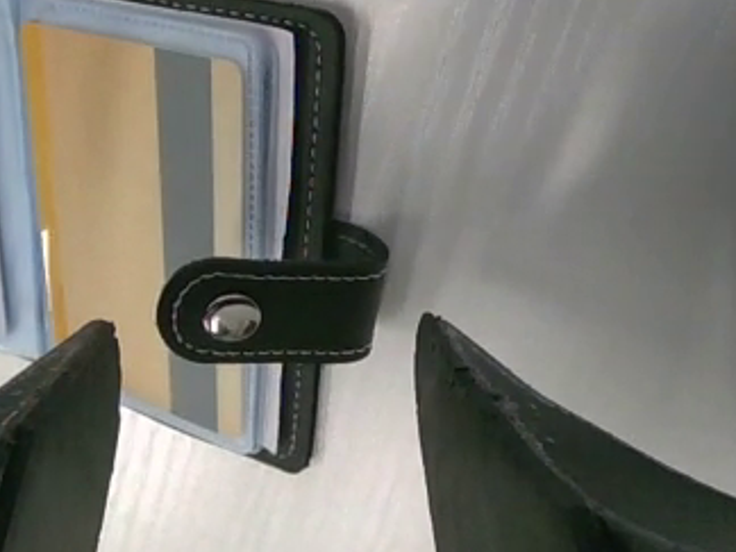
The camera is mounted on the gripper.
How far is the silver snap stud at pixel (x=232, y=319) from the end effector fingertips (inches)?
I'd put it at 0.3 inches.
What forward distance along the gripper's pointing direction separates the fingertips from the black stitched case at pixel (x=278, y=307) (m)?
Close to 0.006 metres.
